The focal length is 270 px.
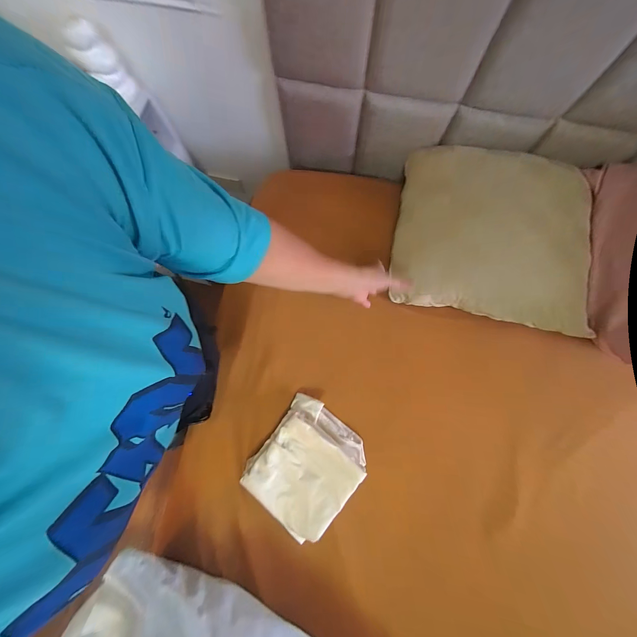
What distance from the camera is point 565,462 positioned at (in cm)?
58.8

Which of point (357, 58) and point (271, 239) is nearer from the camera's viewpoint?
point (271, 239)

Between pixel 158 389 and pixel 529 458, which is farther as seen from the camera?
pixel 529 458

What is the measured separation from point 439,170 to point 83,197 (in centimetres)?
65.7

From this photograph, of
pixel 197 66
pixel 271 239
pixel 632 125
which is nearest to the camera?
pixel 271 239

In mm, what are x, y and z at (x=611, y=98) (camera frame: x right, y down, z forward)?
(517, -389, 481)

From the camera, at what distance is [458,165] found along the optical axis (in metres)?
0.588

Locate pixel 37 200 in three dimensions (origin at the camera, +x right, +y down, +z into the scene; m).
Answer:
(-0.134, -0.057, 0.130)

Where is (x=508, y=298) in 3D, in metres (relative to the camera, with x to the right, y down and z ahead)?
(0.385, -0.041, 0.551)

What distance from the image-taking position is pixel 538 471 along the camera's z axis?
0.595 meters

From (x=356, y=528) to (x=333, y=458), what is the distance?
0.184 m

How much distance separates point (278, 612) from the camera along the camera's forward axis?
486mm

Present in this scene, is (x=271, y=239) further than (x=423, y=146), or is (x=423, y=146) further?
(x=423, y=146)

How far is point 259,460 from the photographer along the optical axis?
0.527 metres

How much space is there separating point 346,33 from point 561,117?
44.9 cm

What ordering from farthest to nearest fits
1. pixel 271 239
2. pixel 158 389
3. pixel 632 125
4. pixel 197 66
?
pixel 197 66 > pixel 632 125 > pixel 271 239 > pixel 158 389

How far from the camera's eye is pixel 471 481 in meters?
0.623

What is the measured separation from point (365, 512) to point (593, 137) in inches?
36.09

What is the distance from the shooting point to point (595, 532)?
1.647ft

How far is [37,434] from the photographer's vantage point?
153 millimetres

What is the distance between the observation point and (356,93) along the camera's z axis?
581 millimetres

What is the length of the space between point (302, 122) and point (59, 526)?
2.634ft

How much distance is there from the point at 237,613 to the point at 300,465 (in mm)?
245
